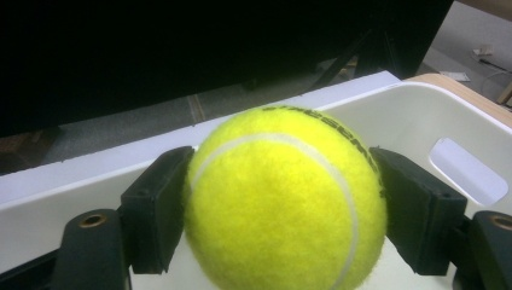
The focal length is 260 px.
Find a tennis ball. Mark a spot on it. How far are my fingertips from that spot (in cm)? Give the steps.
Where the fingertips would meet: at (276, 160), depth ≈ 11.2 cm
Tennis ball: at (285, 202), depth ≈ 6.5 cm
Ahead = object depth − fingertip depth = 6.5 − 11.2 = -4.7 cm
Right of the fingertips ≈ -0.1 cm
Down from the fingertips ≈ 0.8 cm
Straight-line distance = √(ahead² + right² + down²) = √((-4.7)² + (-0.1)² + 0.8²) = 4.8 cm
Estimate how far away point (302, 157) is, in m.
0.068
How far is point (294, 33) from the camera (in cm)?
111.1
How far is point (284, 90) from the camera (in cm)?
146.9
